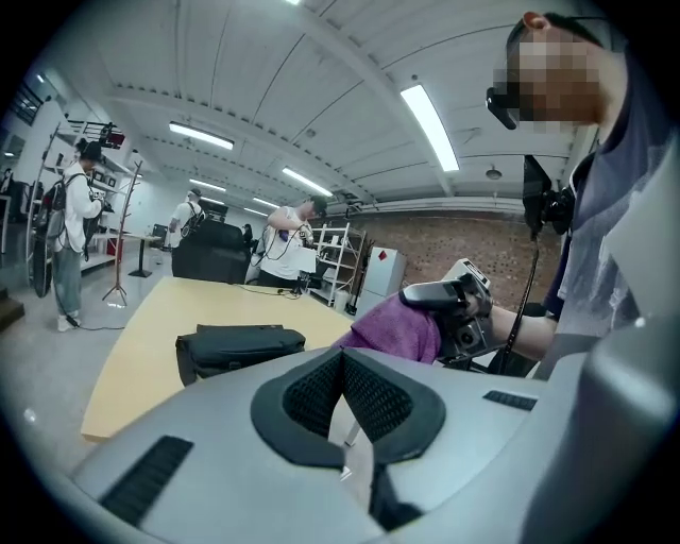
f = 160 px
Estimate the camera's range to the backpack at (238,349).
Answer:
~30.8 centimetres
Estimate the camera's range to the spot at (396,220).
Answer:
~342.3 centimetres
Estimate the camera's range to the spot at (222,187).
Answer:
~419.8 centimetres
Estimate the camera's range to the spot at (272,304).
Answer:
~86.4 centimetres
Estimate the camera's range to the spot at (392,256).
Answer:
~275.5 centimetres
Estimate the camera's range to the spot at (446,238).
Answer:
~261.4 centimetres
